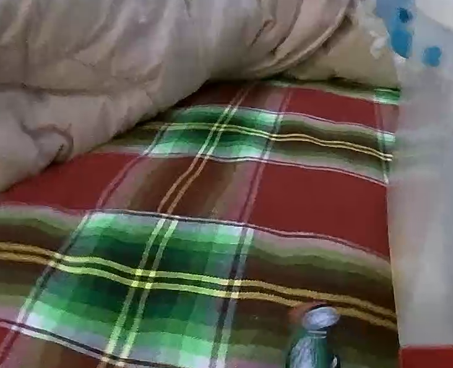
- So how far away from us is the crumpled pink quilt at pixel (61, 26) in this picture?
Options: 0.393 metres | 0.281 metres
- 0.281 metres
- Please report the distance between the lens and pixel (196, 218).
Options: 0.244 metres | 0.140 metres
- 0.244 metres
- Who's farther from the camera here, pixel (29, 39) or pixel (313, 27)?
Options: pixel (29, 39) | pixel (313, 27)
- pixel (313, 27)
- From where this photo was taken, how far away is pixel (191, 103)?
Options: 0.209 metres | 1.435 metres | 0.397 metres | 0.755 metres
- 0.397 metres
- please estimate depth for pixel (74, 79)
Options: 0.171 metres | 0.313 metres
- 0.313 metres
- Please report the distance between the lens and pixel (101, 144).
Options: 1.501 metres | 0.160 metres | 0.338 metres | 0.712 metres
- 0.338 metres
- Based on this photo, what's the distance between the crumpled pink quilt at pixel (61, 26) and pixel (191, 103)?
Options: 0.095 metres | 0.145 metres
- 0.145 metres
- Quick one: depth of pixel (74, 61)?
Options: 0.512 metres | 0.180 metres | 0.304 metres | 0.107 metres
- 0.304 metres
